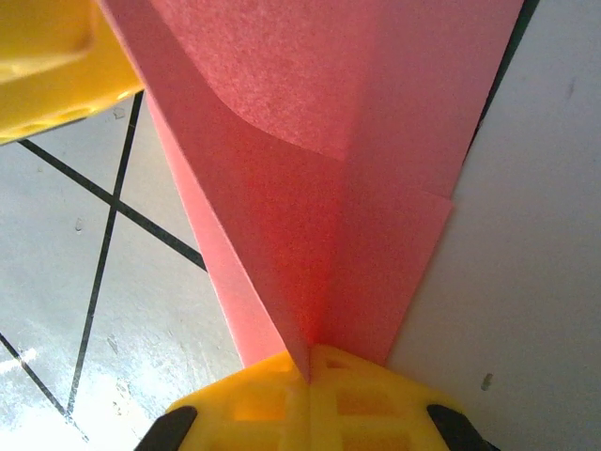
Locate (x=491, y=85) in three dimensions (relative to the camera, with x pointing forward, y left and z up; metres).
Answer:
(0.071, -0.037, 0.028)

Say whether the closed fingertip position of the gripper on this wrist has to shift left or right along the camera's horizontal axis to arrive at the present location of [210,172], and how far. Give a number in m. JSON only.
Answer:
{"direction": "left", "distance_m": 0.027}

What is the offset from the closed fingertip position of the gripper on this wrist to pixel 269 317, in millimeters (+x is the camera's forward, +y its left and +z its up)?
(0, 10, 12)

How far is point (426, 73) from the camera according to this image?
7.5 cm

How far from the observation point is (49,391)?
166mm

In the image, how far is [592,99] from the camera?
0.064 metres

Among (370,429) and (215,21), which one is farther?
(215,21)

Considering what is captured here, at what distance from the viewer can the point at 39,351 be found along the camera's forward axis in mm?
167

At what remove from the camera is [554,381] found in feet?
0.229

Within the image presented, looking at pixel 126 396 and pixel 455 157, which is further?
pixel 126 396

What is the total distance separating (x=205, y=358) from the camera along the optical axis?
0.379 feet

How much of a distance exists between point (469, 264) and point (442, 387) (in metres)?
0.028

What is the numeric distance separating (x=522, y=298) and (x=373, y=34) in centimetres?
6.2

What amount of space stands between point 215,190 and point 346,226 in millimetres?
39

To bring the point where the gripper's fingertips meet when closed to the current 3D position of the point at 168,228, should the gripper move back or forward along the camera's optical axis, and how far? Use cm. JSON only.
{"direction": "forward", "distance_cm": 2.6}

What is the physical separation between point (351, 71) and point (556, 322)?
6.5 centimetres

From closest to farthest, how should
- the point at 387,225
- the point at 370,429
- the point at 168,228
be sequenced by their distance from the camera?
1. the point at 370,429
2. the point at 387,225
3. the point at 168,228

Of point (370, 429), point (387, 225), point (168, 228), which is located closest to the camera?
point (370, 429)

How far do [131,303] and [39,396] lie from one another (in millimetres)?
88

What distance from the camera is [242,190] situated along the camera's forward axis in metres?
0.099

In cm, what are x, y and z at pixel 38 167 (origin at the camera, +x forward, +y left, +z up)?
(15.6, 11.1, 2.6)

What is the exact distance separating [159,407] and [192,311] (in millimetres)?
41

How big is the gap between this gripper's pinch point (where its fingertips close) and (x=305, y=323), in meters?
0.011

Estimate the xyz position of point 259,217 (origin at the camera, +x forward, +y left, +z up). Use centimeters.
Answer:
(9.7, 1.1, 0.3)

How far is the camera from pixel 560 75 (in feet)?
0.217

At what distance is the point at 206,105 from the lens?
9.9 centimetres

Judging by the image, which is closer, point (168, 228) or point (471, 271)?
point (471, 271)
